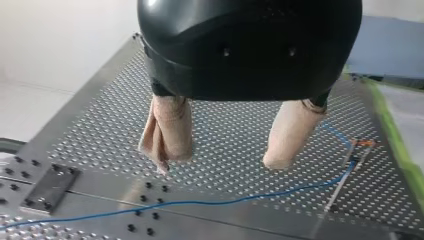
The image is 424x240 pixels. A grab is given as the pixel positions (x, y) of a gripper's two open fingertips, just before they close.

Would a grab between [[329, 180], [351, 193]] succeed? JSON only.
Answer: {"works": true}

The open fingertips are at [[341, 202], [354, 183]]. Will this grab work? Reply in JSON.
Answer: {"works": false, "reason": "slips"}

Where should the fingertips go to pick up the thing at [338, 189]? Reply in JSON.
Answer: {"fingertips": [[331, 184], [346, 192]]}

